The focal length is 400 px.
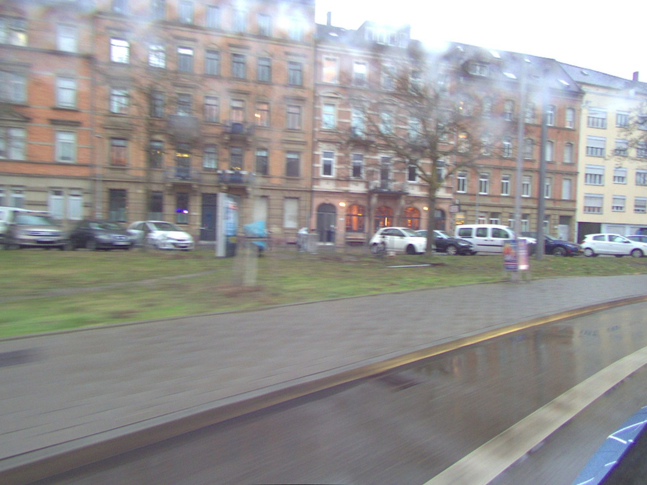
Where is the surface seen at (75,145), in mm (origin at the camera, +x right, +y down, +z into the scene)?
(-17258, -6505, 26845)

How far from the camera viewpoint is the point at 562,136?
39.5 metres

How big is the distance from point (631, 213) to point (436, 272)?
131 ft

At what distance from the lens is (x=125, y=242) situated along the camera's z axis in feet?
52.7

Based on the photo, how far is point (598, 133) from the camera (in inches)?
1606

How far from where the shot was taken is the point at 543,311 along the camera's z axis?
789 centimetres

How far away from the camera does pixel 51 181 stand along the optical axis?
26.5 m

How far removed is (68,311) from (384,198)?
29.9 m

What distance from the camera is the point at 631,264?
19069 millimetres

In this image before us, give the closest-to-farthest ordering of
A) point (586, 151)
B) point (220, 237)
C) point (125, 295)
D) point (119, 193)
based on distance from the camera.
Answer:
1. point (125, 295)
2. point (220, 237)
3. point (119, 193)
4. point (586, 151)

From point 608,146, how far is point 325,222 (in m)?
30.2

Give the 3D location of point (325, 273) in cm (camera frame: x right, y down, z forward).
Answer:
(4, 89, 1213)

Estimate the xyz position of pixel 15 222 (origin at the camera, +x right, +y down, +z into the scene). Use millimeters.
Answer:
(-12403, -756, 15467)

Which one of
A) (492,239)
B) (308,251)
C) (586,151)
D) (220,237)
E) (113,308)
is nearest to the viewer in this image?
(113,308)

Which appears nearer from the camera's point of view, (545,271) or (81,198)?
(545,271)

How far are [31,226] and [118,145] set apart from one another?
47.5 ft

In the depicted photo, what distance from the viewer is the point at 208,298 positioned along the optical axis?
7667 mm

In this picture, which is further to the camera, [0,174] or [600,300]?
[0,174]

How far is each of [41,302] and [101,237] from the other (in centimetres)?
1013

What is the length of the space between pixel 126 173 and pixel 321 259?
19360 millimetres

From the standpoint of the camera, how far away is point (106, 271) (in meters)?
10.5

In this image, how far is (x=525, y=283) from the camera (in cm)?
1172

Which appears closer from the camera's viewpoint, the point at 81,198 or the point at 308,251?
the point at 308,251
